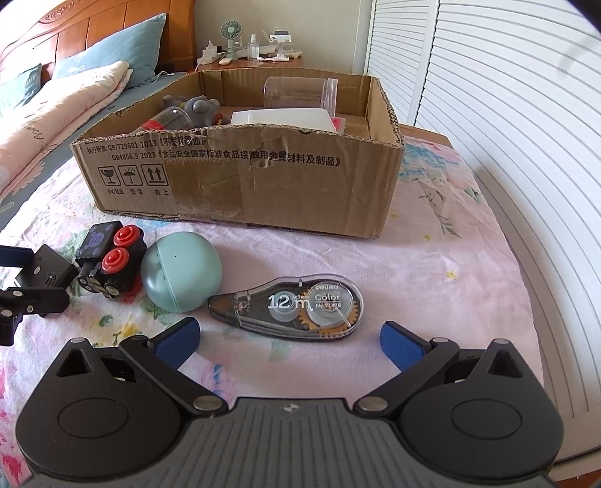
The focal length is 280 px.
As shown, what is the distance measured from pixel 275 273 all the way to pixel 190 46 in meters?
1.316

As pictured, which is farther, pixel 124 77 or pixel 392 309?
pixel 124 77

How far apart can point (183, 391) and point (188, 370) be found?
8.4 centimetres

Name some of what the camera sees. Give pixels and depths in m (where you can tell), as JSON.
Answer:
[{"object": "mint round case", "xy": [180, 272], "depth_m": 0.152}, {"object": "clear jar", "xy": [298, 93]}, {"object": "cardboard box", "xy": [240, 180], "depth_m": 0.172}, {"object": "clear correction-tape dispenser", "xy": [289, 306]}]

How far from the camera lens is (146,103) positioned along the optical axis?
0.795ft

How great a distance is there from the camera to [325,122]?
0.676 feet

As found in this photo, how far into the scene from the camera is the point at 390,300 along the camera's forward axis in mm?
165

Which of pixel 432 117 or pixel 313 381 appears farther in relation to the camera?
pixel 432 117

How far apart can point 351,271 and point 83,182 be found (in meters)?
0.317

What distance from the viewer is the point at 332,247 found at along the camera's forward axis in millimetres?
194

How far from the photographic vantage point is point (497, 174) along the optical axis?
35.2cm

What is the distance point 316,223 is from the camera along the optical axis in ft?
0.622

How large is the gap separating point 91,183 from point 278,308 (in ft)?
0.640

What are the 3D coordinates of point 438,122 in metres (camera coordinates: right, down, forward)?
(0.339, -0.310, 0.524)

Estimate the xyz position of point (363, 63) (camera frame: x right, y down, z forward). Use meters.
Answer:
(0.373, -1.000, 1.154)

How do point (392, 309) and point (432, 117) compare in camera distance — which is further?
point (432, 117)

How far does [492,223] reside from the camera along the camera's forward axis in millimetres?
220

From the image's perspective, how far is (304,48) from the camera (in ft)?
3.738
